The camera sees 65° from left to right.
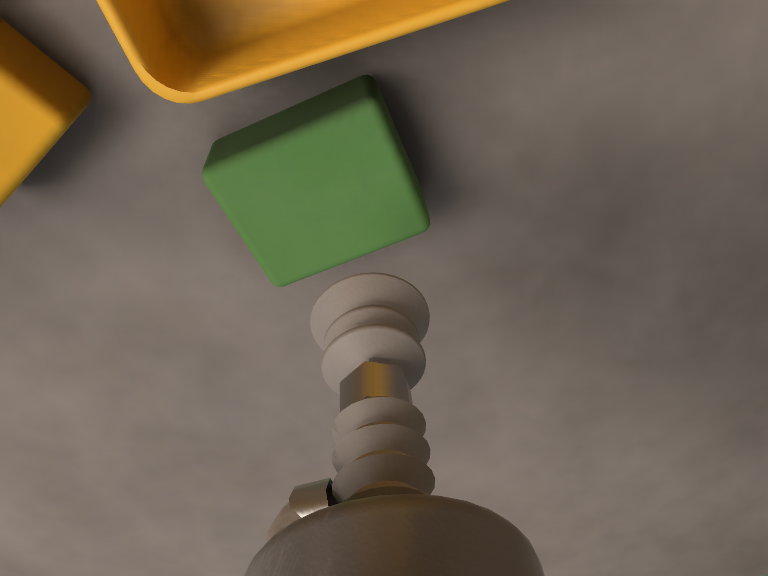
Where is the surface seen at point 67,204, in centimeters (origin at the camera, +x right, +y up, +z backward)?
(-9.4, 2.5, -17.7)

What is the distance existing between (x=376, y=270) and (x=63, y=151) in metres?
0.099

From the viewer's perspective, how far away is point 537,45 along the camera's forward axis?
16.0 cm

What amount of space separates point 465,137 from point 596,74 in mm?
39

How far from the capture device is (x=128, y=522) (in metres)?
0.275

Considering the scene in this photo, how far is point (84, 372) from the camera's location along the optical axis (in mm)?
218

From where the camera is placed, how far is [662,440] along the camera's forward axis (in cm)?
26.7

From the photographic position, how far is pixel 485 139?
17.5 centimetres

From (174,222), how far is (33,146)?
0.047 m

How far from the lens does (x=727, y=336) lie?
23.0cm

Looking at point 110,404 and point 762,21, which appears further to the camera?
point 110,404

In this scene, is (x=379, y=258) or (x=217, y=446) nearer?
(x=379, y=258)

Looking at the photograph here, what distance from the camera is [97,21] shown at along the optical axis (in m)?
0.148

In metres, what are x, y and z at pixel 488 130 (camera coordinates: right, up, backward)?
(0.030, 0.046, -0.173)

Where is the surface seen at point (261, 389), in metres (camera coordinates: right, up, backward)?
(-0.047, -0.039, -0.230)

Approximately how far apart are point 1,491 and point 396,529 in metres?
0.258

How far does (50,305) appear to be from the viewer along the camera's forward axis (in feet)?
0.653

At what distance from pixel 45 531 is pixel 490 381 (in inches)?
8.47

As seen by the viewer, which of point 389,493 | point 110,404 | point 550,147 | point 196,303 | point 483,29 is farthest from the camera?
point 110,404

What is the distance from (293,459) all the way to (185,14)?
179mm

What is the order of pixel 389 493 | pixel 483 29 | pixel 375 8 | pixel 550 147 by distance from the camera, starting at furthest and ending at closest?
pixel 550 147 > pixel 483 29 > pixel 375 8 > pixel 389 493

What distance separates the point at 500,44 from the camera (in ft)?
0.521

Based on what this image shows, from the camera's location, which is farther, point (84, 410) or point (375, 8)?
point (84, 410)
